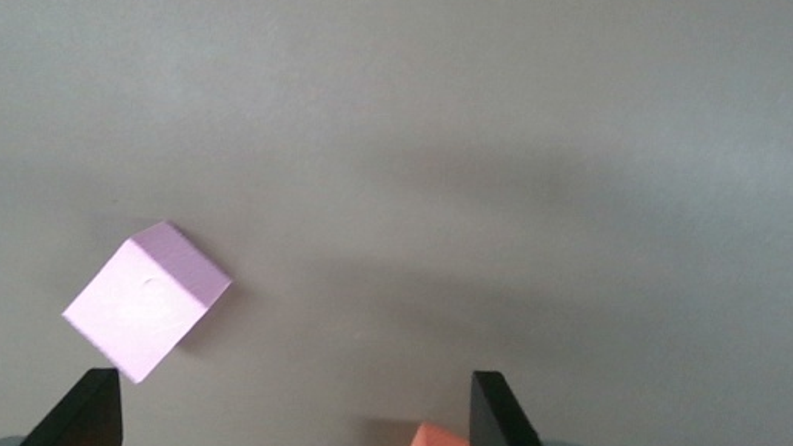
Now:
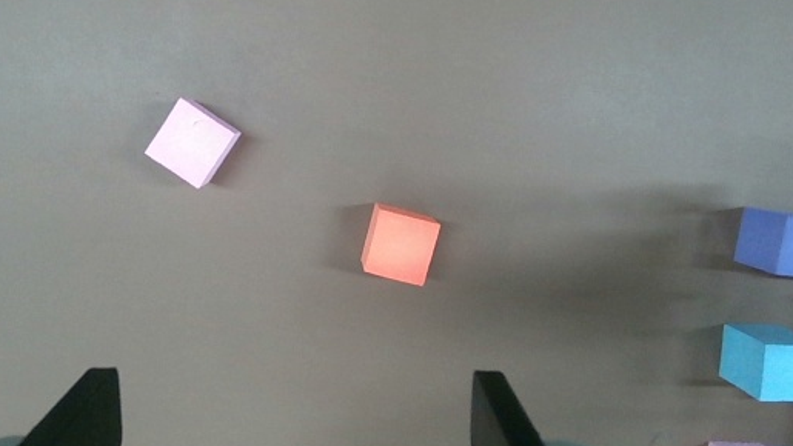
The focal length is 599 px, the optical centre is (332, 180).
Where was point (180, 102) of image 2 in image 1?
[129, 245]
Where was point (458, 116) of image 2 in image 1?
[580, 312]
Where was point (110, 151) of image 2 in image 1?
[35, 275]
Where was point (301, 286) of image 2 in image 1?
out of view
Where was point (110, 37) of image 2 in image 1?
[55, 107]
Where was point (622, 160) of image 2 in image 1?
out of view
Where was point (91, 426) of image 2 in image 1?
on the gripper
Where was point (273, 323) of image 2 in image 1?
out of view
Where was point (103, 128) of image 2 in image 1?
[30, 240]
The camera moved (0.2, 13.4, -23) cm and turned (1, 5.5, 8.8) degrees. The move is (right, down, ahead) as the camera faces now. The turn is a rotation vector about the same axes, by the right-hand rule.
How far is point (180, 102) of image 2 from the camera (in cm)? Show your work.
Match in image 1: (129, 245)
Lens distortion: small
Without the rotation = (129, 245) rotated by (-1, -5.5, -8.8) degrees = (76, 294)
Shift in y = 294 − 102 = 192 px
Pixels from centre = 294 − 180 = 114 px
Depth = (focal length × move down − pixels from centre × move ahead) / shift = (599 × 13.4 − 114 × (-23)) / 192 = (8026.6 − (-2622)) / 192 = 10648.6 / 192 = 55.5 cm
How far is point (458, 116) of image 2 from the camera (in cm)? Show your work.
Match in image 1: (580, 312)
Lens distortion: small
Without the rotation = (580, 312) rotated by (-1, -5.5, -8.8) degrees = (533, 284)
Shift in y = 284 − 116 = 168 px
Pixels from centre = 284 − 180 = 104 px
Depth = (focal length × move down − pixels from centre × move ahead) / shift = (599 × 13.4 − 104 × (-23)) / 168 = (8026.6 − (-2392)) / 168 = 10418.6 / 168 = 62.0 cm
